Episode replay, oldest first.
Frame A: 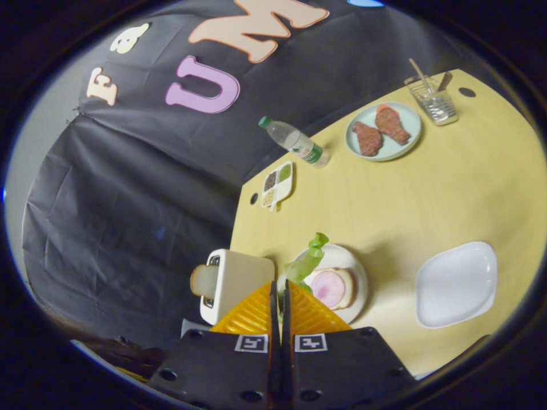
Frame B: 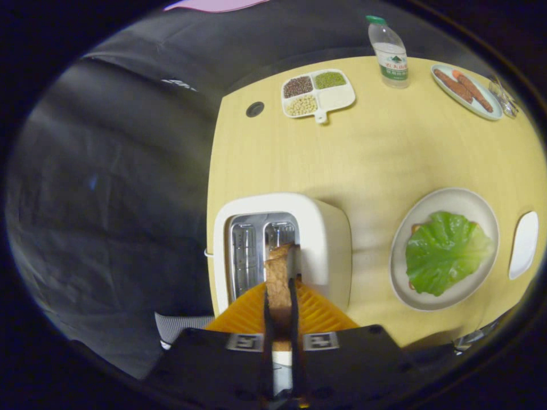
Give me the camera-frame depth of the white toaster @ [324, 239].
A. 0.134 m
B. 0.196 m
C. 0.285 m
A
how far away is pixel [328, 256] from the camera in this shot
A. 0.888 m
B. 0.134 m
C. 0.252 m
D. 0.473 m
B
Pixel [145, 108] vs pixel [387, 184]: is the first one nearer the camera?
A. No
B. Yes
A
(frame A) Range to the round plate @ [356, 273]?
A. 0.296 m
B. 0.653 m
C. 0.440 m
A
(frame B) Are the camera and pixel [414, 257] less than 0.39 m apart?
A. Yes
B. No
A
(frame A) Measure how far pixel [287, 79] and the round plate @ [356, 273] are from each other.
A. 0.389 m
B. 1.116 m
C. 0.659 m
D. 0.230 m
C
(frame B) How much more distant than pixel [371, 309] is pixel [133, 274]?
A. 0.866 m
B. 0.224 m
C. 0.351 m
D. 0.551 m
B
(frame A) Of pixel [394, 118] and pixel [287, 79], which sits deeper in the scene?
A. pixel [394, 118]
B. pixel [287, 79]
B
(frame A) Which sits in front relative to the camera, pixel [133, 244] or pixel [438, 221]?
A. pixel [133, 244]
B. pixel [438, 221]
B
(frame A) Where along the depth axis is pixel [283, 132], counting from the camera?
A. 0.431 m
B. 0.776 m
A
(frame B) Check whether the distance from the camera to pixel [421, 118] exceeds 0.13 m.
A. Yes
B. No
A
